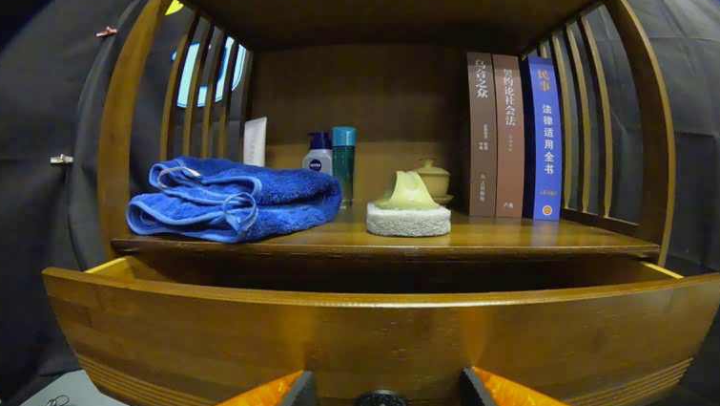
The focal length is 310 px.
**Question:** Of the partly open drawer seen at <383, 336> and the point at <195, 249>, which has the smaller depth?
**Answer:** The partly open drawer seen at <383, 336> is closer.

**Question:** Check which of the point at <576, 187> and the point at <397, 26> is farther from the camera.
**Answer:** The point at <397, 26> is deeper.

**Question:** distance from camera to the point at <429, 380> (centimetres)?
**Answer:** Close to 12.6cm.

